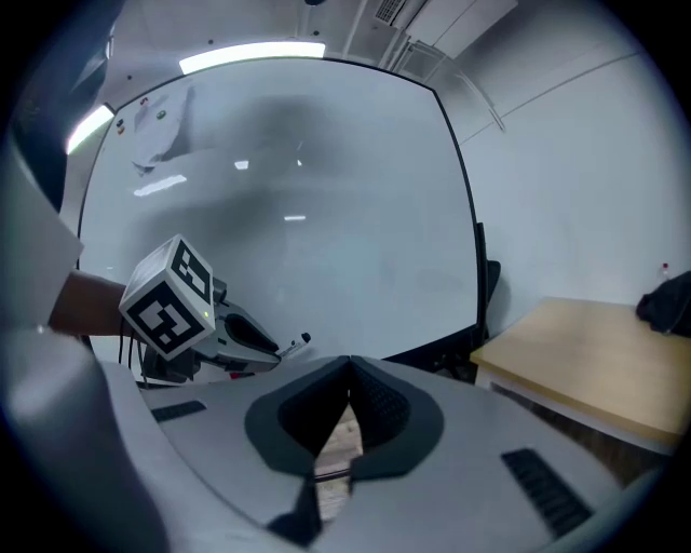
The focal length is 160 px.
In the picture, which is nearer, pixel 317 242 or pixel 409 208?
pixel 317 242

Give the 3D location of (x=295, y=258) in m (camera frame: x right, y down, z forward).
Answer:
(-0.095, -0.033, 0.283)

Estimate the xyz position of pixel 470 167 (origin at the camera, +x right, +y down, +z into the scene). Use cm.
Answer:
(112.2, -100.2, 111.6)

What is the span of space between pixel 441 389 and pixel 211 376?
398 millimetres

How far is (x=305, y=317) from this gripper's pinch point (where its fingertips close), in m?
0.199

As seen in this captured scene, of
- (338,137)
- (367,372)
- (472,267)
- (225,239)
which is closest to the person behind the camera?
(367,372)

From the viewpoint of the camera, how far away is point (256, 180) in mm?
257

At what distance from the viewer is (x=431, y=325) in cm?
37.0

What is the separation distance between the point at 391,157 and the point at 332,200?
19.4 centimetres

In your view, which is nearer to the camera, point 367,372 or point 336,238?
point 367,372

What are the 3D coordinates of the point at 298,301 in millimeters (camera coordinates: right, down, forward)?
(-90, 46, 287)

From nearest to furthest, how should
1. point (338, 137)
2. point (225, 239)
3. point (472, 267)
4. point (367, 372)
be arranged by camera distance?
1. point (367, 372)
2. point (225, 239)
3. point (338, 137)
4. point (472, 267)

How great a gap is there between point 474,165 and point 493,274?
990mm

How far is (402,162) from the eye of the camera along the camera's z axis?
1.105 feet

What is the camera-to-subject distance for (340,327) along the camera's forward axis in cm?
30.9

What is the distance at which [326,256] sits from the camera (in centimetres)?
29.8

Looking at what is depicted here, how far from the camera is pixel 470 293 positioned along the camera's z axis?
1.340ft

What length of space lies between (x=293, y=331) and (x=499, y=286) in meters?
1.587

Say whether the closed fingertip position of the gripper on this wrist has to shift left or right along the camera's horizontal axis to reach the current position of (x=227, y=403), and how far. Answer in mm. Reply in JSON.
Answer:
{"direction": "left", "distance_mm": 40}

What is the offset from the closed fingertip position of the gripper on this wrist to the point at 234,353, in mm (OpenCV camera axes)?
(-117, 31, 41)

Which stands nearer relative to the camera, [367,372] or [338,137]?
[367,372]

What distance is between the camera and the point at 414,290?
0.352 m

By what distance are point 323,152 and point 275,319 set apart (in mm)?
345

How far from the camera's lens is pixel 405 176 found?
340 millimetres

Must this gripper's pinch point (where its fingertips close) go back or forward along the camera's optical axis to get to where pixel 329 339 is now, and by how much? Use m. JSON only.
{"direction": "forward", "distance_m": 0.197}

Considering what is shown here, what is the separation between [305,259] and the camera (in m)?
0.288

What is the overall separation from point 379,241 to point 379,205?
0.254 ft
